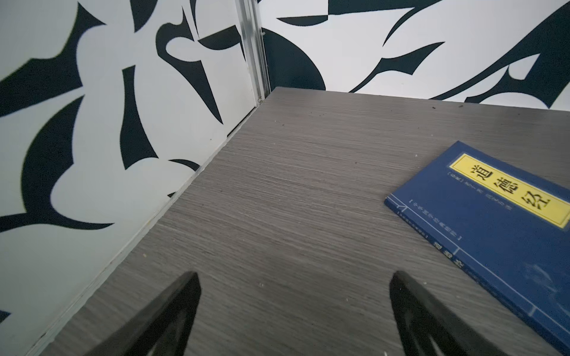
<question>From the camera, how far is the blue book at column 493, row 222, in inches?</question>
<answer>7.1 in.</answer>
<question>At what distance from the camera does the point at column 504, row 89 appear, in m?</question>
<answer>0.345 m.</answer>
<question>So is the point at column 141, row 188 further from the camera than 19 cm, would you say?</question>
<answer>Yes.</answer>
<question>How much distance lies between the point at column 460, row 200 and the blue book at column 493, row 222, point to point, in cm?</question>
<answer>2.8 cm.</answer>
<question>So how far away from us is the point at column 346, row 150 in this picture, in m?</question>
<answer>0.286 m.</answer>
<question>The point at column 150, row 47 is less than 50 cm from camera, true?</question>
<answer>Yes.</answer>
